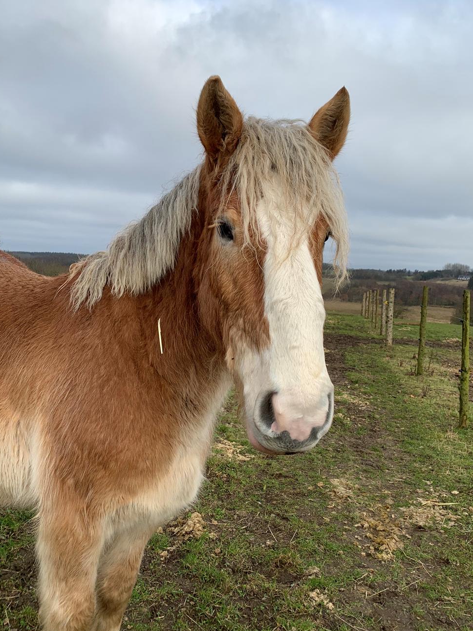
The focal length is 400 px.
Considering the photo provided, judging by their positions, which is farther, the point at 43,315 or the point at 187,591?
the point at 187,591

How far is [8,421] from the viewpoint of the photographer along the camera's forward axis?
7.38 ft

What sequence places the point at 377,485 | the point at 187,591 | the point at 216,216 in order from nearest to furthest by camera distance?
the point at 216,216, the point at 187,591, the point at 377,485

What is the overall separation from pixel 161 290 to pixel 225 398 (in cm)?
79

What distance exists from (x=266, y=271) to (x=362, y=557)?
12.2 ft

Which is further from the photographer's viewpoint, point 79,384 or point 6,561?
point 6,561

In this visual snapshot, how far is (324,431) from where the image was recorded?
1.52m

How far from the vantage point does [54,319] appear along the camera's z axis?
7.78ft

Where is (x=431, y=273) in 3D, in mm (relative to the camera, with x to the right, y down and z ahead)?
(33425, -7287, 68121)

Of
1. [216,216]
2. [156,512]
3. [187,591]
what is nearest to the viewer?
[216,216]

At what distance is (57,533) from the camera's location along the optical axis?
2045 mm

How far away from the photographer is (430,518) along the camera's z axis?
15.9 feet

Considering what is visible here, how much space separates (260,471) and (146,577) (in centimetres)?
249

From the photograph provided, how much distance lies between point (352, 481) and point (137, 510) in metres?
4.35

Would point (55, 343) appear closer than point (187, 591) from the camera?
Yes

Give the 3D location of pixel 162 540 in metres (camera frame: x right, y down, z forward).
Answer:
(-0.73, 2.22, 4.06)

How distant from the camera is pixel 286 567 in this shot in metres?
3.83

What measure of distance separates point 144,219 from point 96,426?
1.20 m

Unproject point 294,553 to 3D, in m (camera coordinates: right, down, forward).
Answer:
(0.56, 2.29, 3.99)

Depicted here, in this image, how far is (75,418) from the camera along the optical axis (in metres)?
2.09

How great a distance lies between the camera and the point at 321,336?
66.8 inches

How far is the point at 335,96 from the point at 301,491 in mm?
4735

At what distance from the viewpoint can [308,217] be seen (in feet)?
5.76
